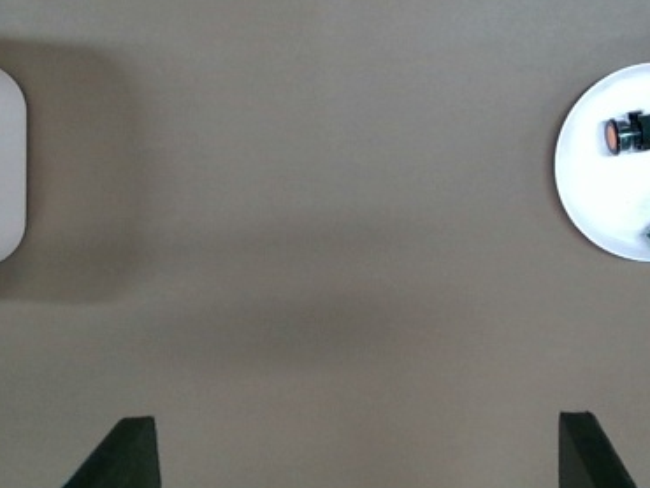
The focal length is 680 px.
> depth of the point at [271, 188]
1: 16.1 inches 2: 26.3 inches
2
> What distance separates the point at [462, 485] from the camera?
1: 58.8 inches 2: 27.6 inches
2
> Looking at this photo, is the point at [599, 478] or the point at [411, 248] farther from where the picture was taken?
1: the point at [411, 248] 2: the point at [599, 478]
1
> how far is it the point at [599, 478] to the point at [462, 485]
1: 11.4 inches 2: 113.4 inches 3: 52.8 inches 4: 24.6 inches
4
